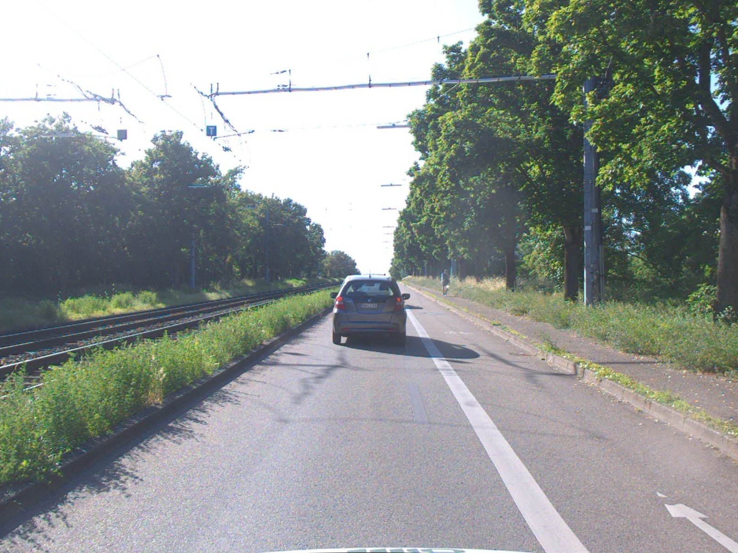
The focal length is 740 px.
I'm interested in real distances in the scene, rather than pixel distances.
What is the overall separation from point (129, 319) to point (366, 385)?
1818 cm

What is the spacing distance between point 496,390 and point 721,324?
5.40 metres

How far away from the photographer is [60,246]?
6004 cm

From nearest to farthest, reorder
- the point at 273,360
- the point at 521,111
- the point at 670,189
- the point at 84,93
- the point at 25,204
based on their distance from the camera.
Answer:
the point at 273,360 < the point at 84,93 < the point at 521,111 < the point at 670,189 < the point at 25,204

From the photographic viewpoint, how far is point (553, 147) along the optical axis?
25.2m

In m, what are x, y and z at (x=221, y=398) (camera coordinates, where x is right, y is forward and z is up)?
(-1.82, 9.20, -1.44)

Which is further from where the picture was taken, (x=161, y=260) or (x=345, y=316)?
(x=161, y=260)

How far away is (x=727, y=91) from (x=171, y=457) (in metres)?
11.5

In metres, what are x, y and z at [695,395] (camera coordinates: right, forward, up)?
(3.89, 8.90, -1.36)

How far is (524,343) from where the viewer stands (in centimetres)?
1712

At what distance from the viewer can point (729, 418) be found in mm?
7584

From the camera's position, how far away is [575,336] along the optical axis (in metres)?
17.5

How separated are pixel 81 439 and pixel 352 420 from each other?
2.90 m

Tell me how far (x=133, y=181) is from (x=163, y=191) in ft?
27.1

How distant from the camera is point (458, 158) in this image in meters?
24.7

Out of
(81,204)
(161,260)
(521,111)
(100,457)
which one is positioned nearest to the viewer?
(100,457)

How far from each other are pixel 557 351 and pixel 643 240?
24.4 meters

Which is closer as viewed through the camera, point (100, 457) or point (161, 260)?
point (100, 457)

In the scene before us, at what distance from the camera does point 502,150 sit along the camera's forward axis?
23845mm

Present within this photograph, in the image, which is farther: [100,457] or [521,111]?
[521,111]

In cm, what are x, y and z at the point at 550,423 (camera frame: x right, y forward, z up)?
(194, 798, -150)

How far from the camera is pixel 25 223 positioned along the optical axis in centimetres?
5015

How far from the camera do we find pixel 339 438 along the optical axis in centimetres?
712
